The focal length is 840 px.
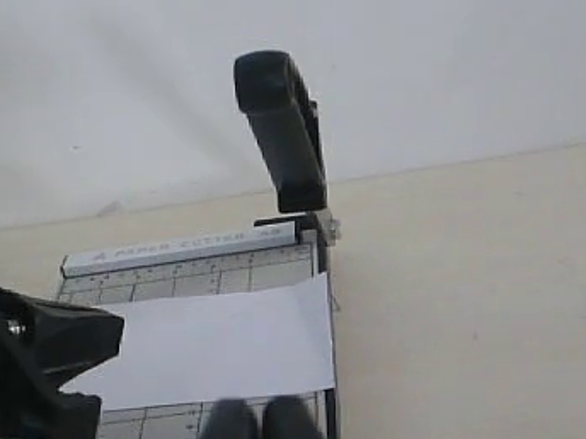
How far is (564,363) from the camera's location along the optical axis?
0.460m

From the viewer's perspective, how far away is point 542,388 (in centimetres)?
44.7

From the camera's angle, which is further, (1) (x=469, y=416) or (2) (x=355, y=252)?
(2) (x=355, y=252)

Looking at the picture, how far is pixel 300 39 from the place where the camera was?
0.629 meters

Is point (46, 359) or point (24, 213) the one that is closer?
point (46, 359)

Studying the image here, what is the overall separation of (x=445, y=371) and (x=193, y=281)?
167 mm

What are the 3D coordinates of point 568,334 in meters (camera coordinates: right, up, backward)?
(0.155, -0.065, -0.480)

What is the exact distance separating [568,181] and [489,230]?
83 mm

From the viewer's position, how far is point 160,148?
68.4 centimetres

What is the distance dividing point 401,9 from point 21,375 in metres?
0.410

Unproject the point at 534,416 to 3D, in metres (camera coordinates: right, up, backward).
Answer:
(0.122, -0.100, -0.431)

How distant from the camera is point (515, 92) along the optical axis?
0.646 m

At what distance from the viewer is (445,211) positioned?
621 mm

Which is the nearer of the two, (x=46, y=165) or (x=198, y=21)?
(x=198, y=21)

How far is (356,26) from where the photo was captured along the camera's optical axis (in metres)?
0.622

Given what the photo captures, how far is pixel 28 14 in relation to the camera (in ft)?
2.052

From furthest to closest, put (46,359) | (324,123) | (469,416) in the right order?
(324,123) → (469,416) → (46,359)

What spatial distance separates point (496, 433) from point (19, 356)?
0.241m

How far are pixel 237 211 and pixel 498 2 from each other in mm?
252

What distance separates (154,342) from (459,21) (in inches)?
12.74

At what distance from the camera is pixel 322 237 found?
545mm

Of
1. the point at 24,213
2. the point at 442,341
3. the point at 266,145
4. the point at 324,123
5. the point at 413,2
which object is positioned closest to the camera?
the point at 266,145

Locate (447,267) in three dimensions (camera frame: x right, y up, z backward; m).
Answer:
(0.102, -0.032, -0.558)
